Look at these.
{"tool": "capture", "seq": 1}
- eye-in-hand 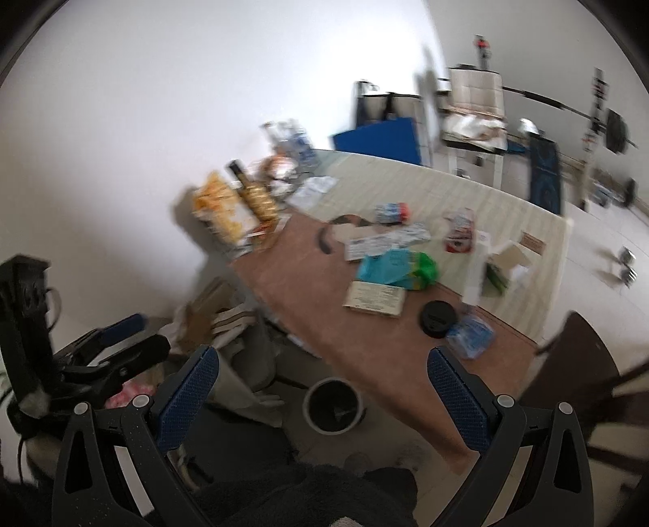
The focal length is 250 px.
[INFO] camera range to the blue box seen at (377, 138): 1.145 metres
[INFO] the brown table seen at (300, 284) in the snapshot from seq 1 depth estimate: 0.702 metres
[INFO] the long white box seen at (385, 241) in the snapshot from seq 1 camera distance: 0.666 metres
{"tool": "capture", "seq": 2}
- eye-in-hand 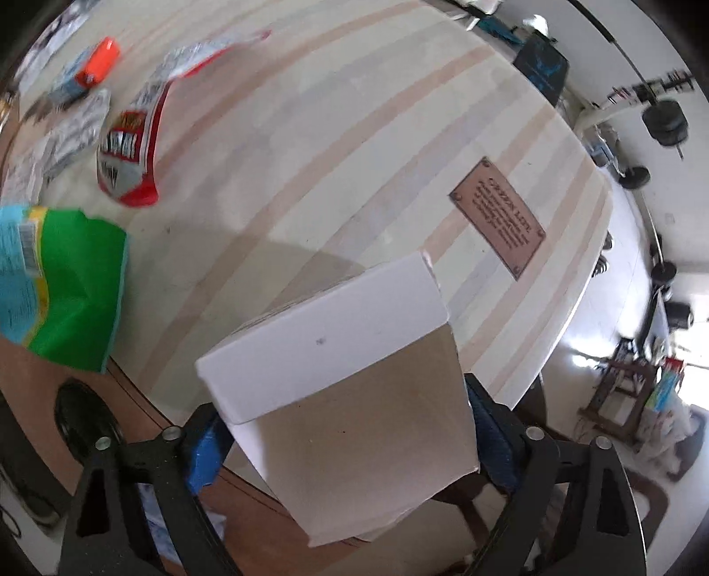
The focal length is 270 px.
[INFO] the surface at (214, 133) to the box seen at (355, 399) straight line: 0.172 metres
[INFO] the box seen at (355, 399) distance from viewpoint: 0.072 metres
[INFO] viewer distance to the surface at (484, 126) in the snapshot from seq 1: 1.146 metres
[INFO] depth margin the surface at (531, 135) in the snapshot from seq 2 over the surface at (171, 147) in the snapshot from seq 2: 0.030 metres
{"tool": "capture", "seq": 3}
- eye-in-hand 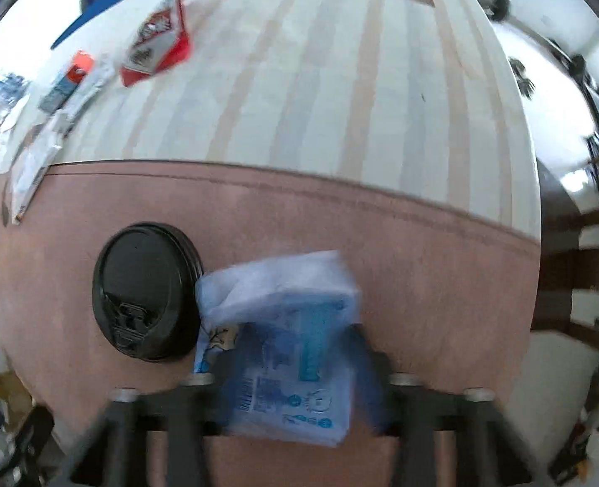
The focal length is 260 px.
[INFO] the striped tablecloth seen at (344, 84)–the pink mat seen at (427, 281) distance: 0.128 metres
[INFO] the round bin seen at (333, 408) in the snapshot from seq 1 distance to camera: 1.056 metres
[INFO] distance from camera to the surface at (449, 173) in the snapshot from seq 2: 0.155 metres
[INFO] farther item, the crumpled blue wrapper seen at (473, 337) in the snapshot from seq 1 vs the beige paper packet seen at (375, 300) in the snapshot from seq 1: The beige paper packet
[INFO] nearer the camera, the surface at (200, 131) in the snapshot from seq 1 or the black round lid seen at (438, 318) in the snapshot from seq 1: The black round lid seen at (438, 318) in the snapshot from seq 1
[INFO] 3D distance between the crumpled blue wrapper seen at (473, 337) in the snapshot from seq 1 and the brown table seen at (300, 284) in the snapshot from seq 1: 0.466 metres
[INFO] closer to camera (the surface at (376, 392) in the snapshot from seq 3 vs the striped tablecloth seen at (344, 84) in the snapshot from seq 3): The surface at (376, 392) in the snapshot from seq 3
